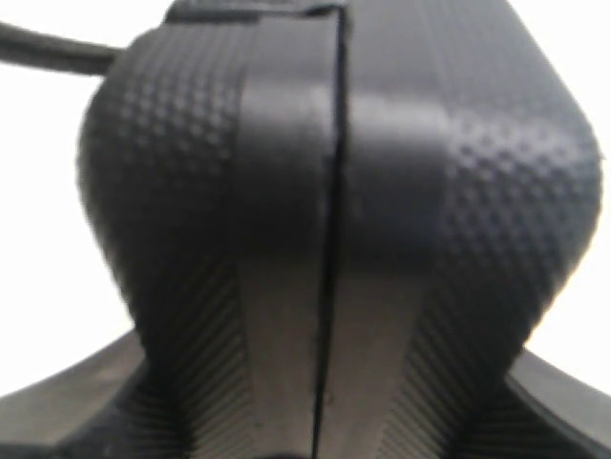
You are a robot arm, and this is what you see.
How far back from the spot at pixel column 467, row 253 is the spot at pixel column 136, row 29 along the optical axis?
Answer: 0.403 m.
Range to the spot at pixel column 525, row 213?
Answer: 0.050 m.
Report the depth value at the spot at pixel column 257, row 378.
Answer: 0.067 m.
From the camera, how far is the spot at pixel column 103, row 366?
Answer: 0.074 m.
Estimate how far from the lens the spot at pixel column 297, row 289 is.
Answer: 0.056 m.
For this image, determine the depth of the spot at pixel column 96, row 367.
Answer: 0.074 m.
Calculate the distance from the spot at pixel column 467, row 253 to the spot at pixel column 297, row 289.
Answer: 0.020 m.
